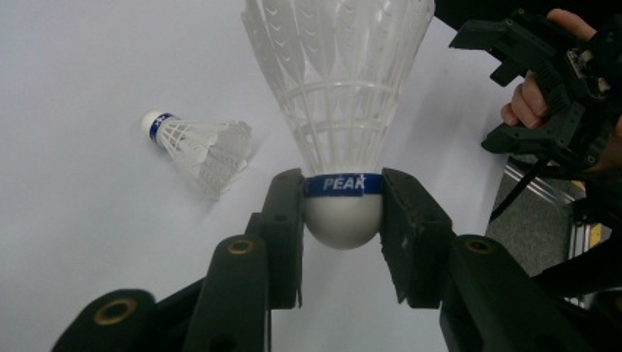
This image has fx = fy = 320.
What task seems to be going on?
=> The gripper is picking up or moving a shuttlecock over a white surface.
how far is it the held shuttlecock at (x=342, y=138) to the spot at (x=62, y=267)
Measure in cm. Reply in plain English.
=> roughly 21.5 cm
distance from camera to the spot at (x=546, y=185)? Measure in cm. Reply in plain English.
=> Maybe 126.8 cm.
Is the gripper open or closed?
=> Closed around a shuttlecock
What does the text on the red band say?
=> The band is blue, and it says PEAK
